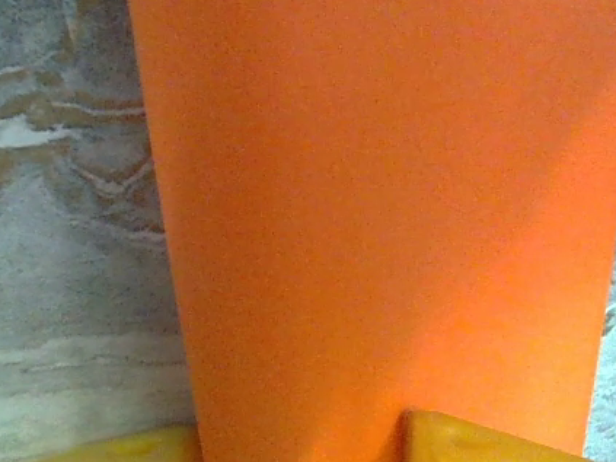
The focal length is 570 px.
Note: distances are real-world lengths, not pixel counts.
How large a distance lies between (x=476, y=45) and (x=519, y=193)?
0.091ft

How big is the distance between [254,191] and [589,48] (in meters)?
0.064

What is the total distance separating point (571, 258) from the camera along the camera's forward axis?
11.3 centimetres

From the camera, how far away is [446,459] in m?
0.073

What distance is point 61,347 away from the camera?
7.5cm

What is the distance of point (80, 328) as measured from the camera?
76mm

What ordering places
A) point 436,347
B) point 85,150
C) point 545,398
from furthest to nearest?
1. point 545,398
2. point 436,347
3. point 85,150

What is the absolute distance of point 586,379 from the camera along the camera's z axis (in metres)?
0.128

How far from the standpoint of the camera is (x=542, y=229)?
0.347 feet

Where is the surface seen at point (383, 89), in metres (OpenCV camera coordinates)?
(0.010, -0.020, 0.080)

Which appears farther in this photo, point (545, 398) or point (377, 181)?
point (545, 398)

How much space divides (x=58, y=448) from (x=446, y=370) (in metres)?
0.065

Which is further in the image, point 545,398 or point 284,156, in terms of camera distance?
point 545,398

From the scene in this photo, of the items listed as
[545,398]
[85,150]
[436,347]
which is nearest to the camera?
[85,150]

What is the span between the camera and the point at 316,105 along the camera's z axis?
0.076 metres

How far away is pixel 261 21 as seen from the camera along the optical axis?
2.72 inches

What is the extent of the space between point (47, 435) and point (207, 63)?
0.055m

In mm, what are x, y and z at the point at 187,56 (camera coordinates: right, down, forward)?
(-14, -21, 68)

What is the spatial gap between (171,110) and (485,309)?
66mm

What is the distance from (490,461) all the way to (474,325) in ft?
0.111

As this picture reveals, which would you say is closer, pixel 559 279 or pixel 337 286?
pixel 337 286

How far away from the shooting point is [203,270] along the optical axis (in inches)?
3.06

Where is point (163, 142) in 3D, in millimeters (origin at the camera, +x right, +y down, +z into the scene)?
(-18, -11, 71)
